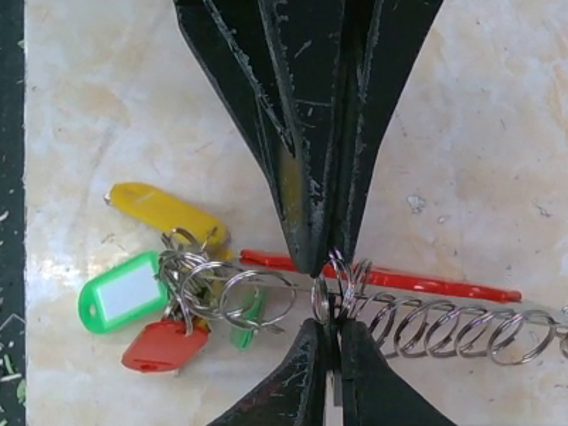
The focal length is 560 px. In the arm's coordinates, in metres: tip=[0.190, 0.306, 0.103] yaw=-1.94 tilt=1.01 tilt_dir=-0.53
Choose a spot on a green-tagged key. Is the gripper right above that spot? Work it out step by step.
Green-tagged key: pixel (126, 293)
Spot straight below the gripper: (289, 327)
Gap right in the picture ≈ -0.064 m
Gap up in the picture ≈ 0.013 m
Picture right, in the arm's axes = (cos(yaw), sin(yaw)) = (cos(-1.94), sin(-1.94)) = (-0.361, -0.933)
Picture up, in the arm's axes = (-sin(yaw), cos(yaw)) = (0.933, -0.361)
Move = gap right * picture right + gap up * picture up = -0.064 * (-0.361, -0.933) + 0.013 * (0.933, -0.361) = (0.035, 0.055) m
Target = tip + move = (0.190, 0.306) + (0.035, 0.055) = (0.225, 0.361) m
Distance to move = sqrt(0.035^2 + 0.055^2) = 0.065 m
Lined up (within 0.02 m)? 0.065 >= 0.02, so no
